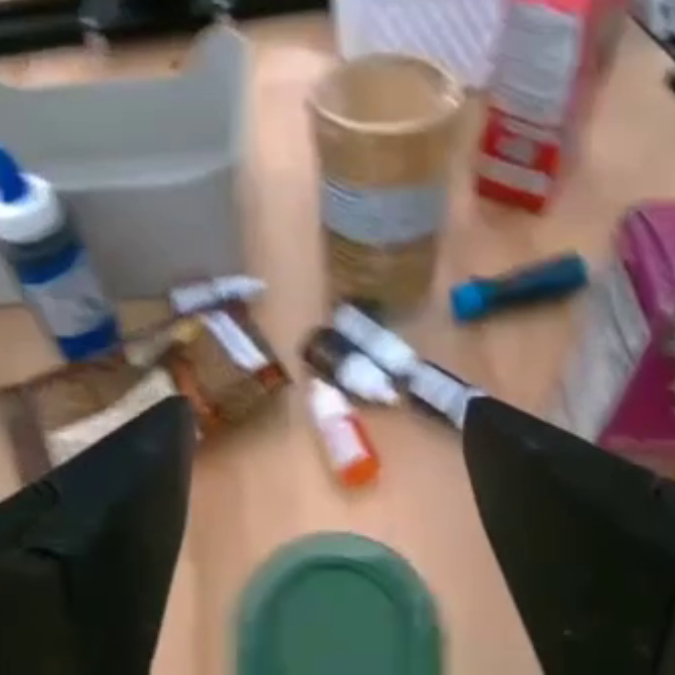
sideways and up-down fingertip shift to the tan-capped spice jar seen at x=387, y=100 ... Right: 36 mm and up: 47 mm
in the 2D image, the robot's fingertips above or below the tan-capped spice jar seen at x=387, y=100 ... Below
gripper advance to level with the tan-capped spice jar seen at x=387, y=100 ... 191 mm
